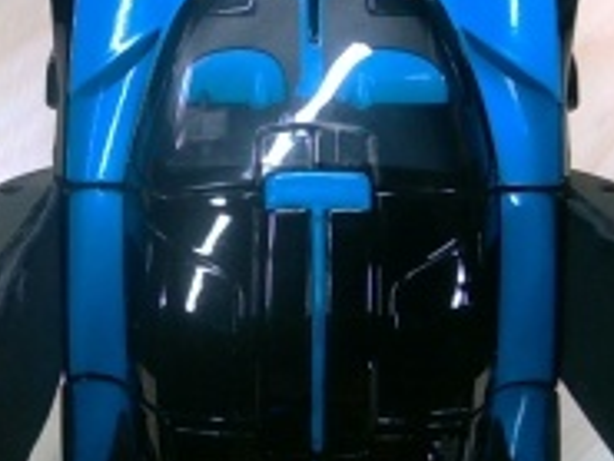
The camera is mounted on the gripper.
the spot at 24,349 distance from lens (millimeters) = 72
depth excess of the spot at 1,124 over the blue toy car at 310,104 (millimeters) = 58
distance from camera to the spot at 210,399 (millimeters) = 77
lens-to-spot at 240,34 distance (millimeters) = 78
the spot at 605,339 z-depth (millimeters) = 80
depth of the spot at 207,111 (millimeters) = 77
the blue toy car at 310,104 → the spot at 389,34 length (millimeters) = 12
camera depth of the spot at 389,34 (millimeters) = 80
